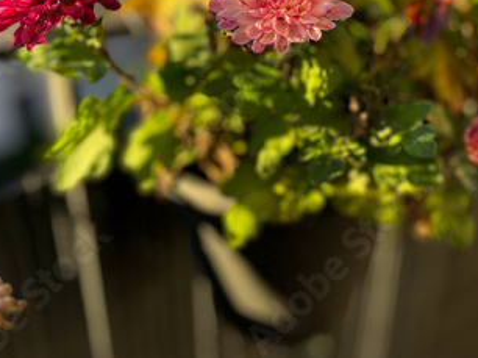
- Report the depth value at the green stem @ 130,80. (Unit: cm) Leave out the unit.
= 35.3
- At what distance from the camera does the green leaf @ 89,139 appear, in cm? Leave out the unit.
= 35.1
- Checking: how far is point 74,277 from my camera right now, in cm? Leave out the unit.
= 46.3
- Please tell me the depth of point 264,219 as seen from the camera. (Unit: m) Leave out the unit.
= 0.380
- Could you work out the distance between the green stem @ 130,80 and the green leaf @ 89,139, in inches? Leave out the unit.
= 1.3
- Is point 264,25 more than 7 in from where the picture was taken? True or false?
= true
